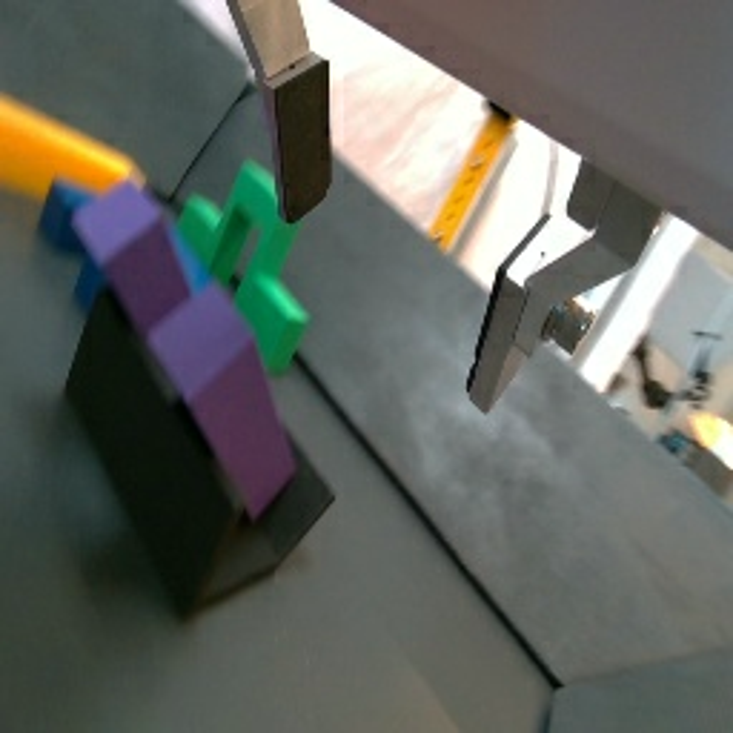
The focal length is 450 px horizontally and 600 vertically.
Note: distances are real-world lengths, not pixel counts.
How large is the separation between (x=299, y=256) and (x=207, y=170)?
16.8 cm

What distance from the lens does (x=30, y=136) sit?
0.334 metres

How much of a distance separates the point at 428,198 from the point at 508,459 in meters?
0.307

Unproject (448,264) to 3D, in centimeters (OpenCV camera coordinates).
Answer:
(10.2, -8.9, 50.7)

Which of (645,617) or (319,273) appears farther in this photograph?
(319,273)

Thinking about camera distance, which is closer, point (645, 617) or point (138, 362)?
point (138, 362)

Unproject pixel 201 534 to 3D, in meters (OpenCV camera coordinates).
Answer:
(-0.063, 0.050, 0.181)

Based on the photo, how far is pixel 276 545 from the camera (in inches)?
9.29

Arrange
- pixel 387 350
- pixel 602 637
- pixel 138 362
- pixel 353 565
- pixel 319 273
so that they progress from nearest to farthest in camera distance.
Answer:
pixel 138 362, pixel 353 565, pixel 602 637, pixel 387 350, pixel 319 273

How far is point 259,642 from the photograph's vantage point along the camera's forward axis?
20.1 cm

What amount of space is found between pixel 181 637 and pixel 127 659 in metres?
0.023

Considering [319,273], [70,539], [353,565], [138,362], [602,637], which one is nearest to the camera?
[70,539]

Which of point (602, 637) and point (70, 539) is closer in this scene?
point (70, 539)

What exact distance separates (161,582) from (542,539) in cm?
30.0

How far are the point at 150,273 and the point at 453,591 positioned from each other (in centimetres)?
26.4

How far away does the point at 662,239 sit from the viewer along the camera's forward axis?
46.5 cm

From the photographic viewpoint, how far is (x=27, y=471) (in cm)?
18.8

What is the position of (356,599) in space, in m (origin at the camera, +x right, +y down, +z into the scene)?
(-0.001, 0.101, 0.261)

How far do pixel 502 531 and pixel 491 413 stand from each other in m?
0.086

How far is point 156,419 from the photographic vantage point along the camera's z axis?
0.643 ft

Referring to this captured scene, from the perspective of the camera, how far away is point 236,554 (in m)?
0.219

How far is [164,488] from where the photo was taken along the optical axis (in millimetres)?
192

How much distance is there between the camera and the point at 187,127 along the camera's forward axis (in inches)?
22.11
